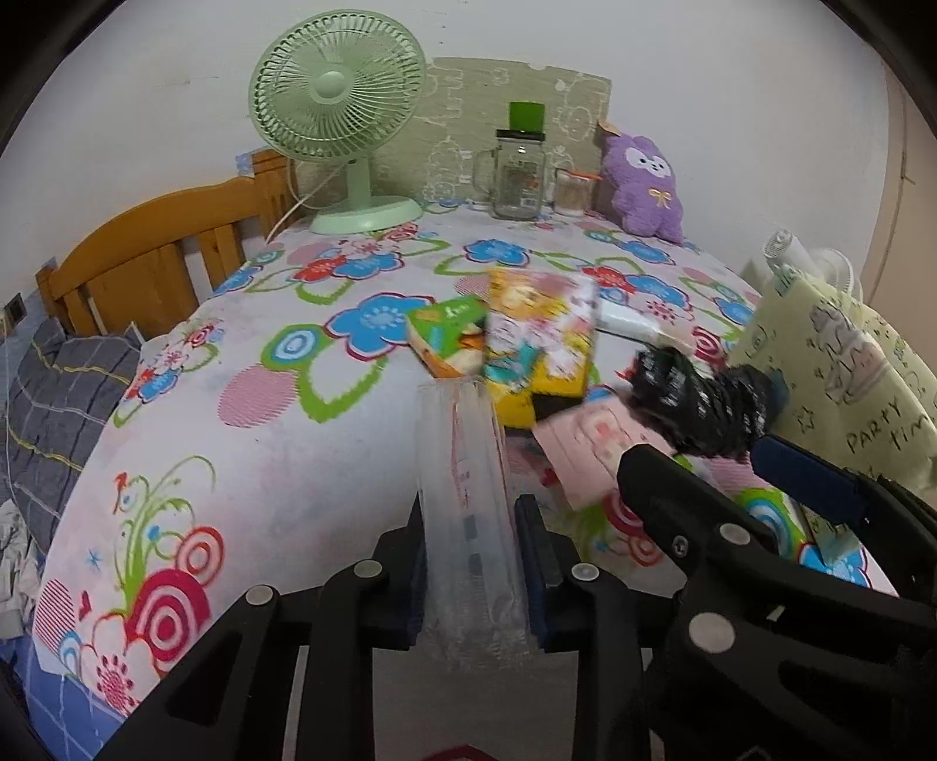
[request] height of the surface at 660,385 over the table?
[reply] 1.4 in.
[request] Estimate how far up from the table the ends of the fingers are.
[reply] 0.8 in.
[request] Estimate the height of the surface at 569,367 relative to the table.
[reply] 1.5 in.
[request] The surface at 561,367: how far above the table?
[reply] 1.5 in.
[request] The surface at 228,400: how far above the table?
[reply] 0.0 in.
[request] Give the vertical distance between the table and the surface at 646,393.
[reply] 1.3 in.
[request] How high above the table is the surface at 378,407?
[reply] 0.0 in.
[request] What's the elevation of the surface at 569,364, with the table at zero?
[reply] 1.6 in.
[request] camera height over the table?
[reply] 5.3 in.
